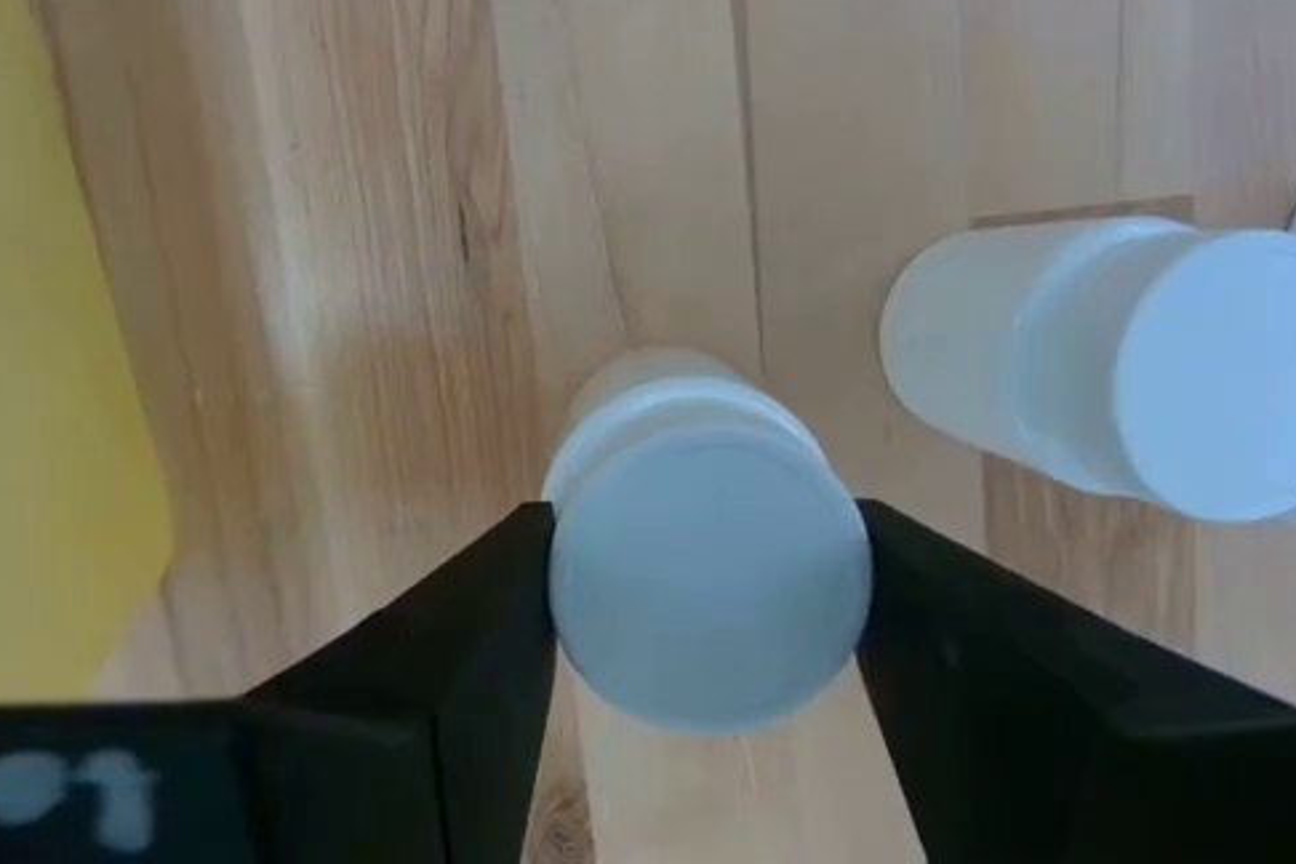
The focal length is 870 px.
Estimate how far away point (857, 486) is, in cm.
17.5
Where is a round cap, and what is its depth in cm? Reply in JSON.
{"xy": [1252, 348], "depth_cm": 10.1}
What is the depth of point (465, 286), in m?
0.163
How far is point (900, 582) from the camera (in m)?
0.087
